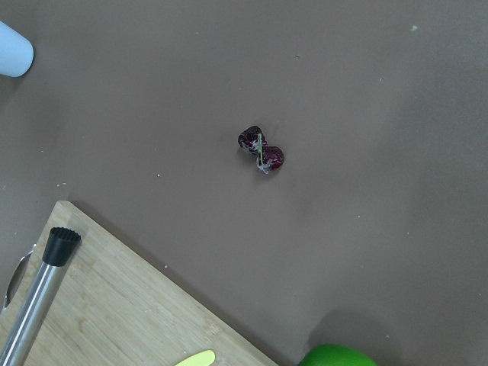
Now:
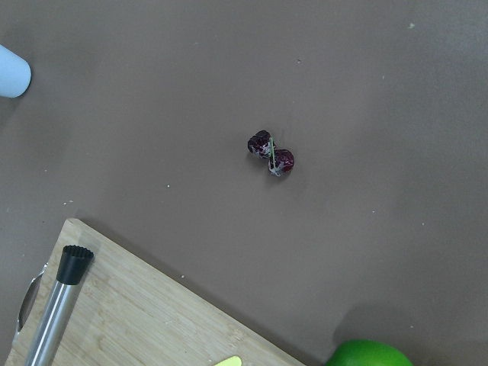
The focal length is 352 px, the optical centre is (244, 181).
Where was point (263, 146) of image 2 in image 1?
[253, 142]
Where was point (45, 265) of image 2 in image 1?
[34, 245]
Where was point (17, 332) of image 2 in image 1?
[4, 307]
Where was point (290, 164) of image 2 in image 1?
[279, 162]
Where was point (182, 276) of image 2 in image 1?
[165, 266]
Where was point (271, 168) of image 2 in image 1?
[259, 165]
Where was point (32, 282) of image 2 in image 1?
[21, 260]
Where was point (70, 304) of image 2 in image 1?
[55, 285]
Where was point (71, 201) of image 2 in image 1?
[64, 183]
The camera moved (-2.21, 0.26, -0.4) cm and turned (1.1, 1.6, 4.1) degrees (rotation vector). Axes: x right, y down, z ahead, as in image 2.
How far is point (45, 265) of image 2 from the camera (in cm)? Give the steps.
Match in image 1: (34, 245)
Lens distortion: small
With the camera's turn undone = (34, 245) rotated by (-1.1, -1.6, -4.1) degrees = (25, 269)
Parallax in x = 25 - 45 = -20 px
Pixels from centre = 25 - 244 = -219 px
Depth = (focal length * move right - pixels from centre * move ahead) / parallax = (352 * (-2.21) - (-219) * (-0.4)) / (-20) = (-777.92 - 87.6) / (-20) = -865.52 / (-20) = 43.3 cm
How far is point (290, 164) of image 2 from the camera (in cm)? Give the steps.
Match in image 1: (279, 162)
Lens distortion: small
With the camera's turn undone = (279, 162) rotated by (-1.1, -1.6, -4.1) degrees = (268, 167)
Parallax in x = 268 - 290 = -22 px
Pixels from centre = 268 - 244 = 24 px
Depth = (focal length * move right - pixels from centre * move ahead) / parallax = (352 * (-2.21) - 24 * (-0.4)) / (-22) = (-777.92 - (-9.6)) / (-22) = -768.32 / (-22) = 34.9 cm
